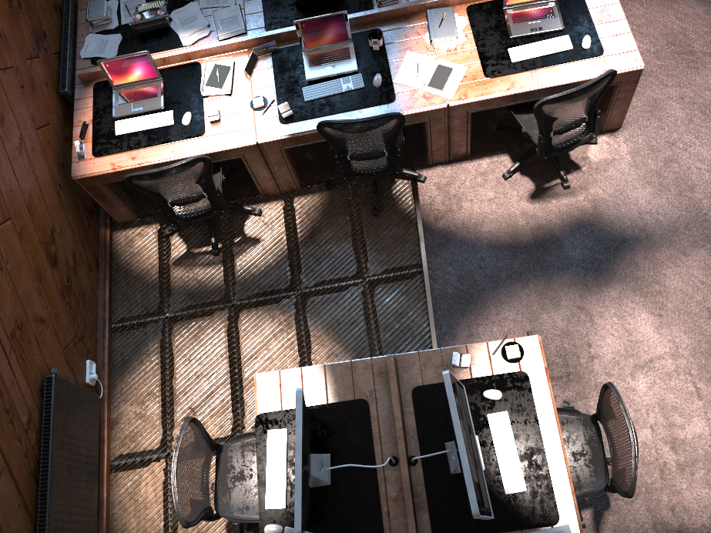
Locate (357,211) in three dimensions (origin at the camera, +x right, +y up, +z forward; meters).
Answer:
(0.02, 0.43, 5.37)

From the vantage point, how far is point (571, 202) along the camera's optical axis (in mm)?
5125

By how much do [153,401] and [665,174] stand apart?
4.15 m

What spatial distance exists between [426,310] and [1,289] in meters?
2.75

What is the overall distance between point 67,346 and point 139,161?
4.53 ft

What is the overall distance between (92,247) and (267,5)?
7.63 ft

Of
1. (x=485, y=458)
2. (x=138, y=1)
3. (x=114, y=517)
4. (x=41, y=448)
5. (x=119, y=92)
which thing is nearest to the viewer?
(x=485, y=458)

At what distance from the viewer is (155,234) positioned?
554 cm

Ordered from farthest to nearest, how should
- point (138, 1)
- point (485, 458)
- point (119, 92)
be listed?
1. point (138, 1)
2. point (119, 92)
3. point (485, 458)

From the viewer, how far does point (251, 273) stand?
17.3 feet

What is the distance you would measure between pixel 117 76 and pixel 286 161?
140 cm

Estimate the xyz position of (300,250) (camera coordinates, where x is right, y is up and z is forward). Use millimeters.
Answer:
(-429, 122, 5297)

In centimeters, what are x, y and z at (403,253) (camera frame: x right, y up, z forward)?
(36, 10, 517)

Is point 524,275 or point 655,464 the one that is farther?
point 524,275

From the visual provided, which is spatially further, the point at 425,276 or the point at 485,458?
the point at 425,276

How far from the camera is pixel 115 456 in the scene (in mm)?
4871

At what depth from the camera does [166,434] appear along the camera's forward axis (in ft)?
16.0

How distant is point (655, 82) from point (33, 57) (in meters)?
4.75

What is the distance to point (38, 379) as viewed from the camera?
4.27 metres

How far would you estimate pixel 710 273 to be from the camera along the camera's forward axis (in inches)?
187

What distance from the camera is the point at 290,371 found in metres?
4.16

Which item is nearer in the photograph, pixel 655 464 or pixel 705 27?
pixel 655 464

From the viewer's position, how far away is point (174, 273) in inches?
211
